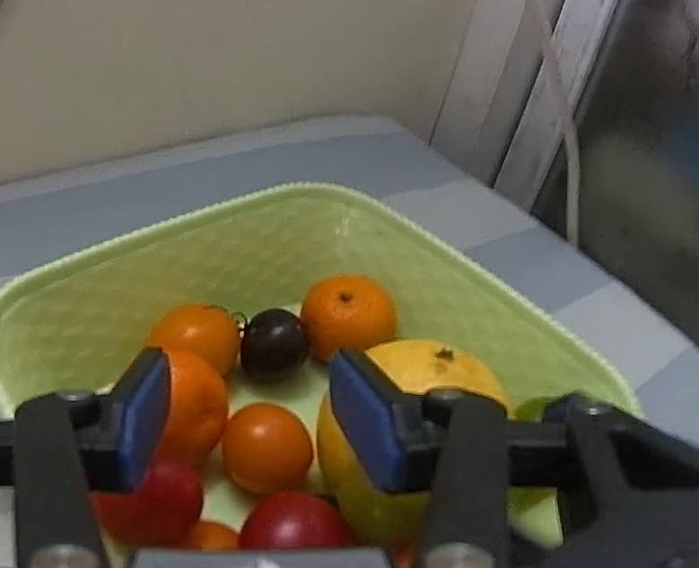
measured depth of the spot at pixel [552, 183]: 54.1 centimetres
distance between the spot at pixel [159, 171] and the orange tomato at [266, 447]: 22.0 centimetres
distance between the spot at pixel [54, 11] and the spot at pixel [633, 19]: 39.6 centimetres
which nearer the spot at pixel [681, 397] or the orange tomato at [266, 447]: the orange tomato at [266, 447]
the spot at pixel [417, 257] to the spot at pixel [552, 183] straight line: 32.0 centimetres
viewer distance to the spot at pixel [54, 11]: 27.9 centimetres
